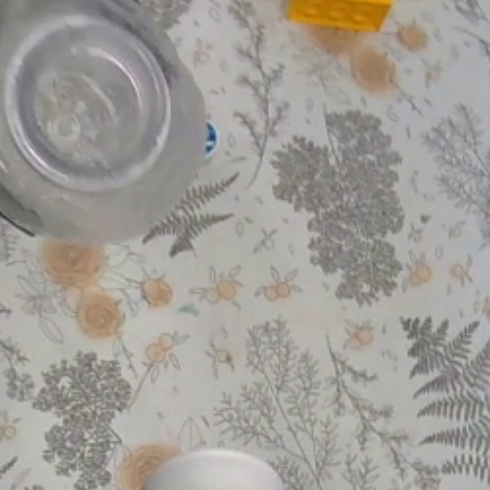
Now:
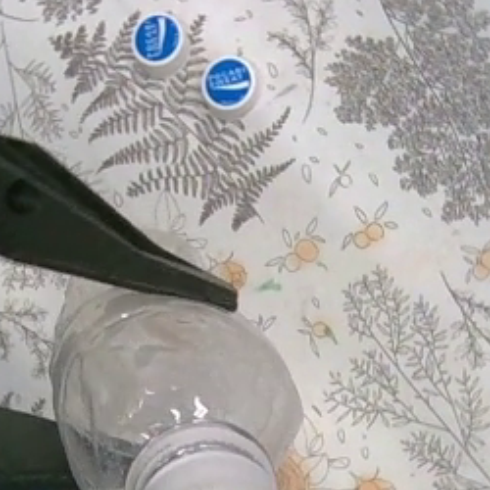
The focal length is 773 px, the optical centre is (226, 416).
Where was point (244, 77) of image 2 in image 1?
[209, 137]
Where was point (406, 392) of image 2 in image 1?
[280, 423]
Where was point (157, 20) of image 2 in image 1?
hidden
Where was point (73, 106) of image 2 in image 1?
hidden
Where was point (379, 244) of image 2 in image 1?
[284, 300]
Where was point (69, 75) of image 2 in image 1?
hidden
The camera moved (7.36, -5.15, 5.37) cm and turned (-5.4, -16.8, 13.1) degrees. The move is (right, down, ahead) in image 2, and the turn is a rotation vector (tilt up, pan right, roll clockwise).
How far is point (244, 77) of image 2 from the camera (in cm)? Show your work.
Match in image 1: (209, 137)
Lens distortion: small
Without the rotation = (209, 137) rotated by (5.4, 16.8, -13.1) degrees = (366, 28)
Disparity in x = 366 − 244 = 122 px
Pixels from centre = 366 − 226 = 140 px
Depth = (focal length × move right − pixels from centre × move ahead) ÷ disparity = (773 × 7.36 − 140 × 5.37) ÷ 122 = (5689.28 − 751.8) ÷ 122 = 4937.48 ÷ 122 = 40.5 cm
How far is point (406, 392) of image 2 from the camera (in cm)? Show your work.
Match in image 1: (280, 423)
Lens distortion: small
Without the rotation = (280, 423) rotated by (5.4, 16.8, -13.1) degrees = (510, 308)
Disparity in x = 510 − 406 = 104 px
Pixels from centre = 510 − 226 = 284 px
Depth = (focal length × move right − pixels from centre × move ahead) ÷ disparity = (773 × 7.36 − 284 × 5.37) ÷ 104 = (5689.28 − 1525.08) ÷ 104 = 4164.2 ÷ 104 = 40.0 cm
